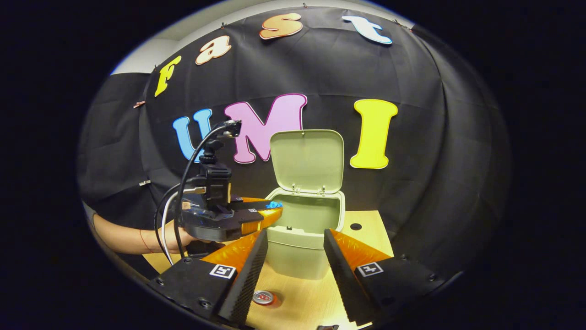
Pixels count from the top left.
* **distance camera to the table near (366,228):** 55.0 cm
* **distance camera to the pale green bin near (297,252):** 25.7 cm
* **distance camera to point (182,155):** 66.7 cm
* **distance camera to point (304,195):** 41.9 cm
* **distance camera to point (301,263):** 27.5 cm
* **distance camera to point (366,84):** 38.1 cm
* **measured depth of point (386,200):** 59.2 cm
